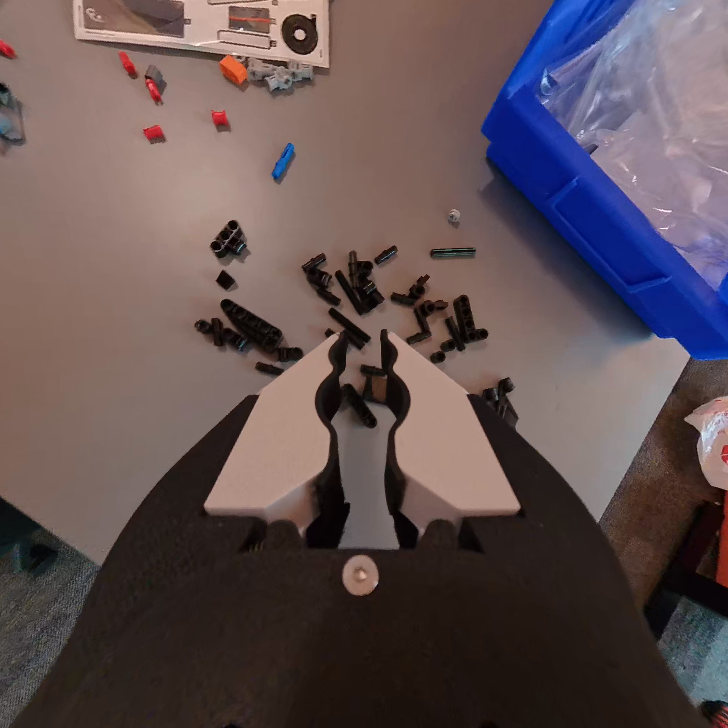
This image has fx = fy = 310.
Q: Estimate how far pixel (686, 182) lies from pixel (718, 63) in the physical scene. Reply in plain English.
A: 2.4 inches
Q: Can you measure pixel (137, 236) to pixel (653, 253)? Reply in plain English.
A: It's about 11.6 inches.
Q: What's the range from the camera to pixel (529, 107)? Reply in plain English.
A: I'd estimate 6.6 inches.
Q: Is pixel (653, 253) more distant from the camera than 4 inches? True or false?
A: true
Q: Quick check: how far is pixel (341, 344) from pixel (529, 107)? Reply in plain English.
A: Roughly 6.7 inches in a straight line.
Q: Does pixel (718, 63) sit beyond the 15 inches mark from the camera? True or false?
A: false
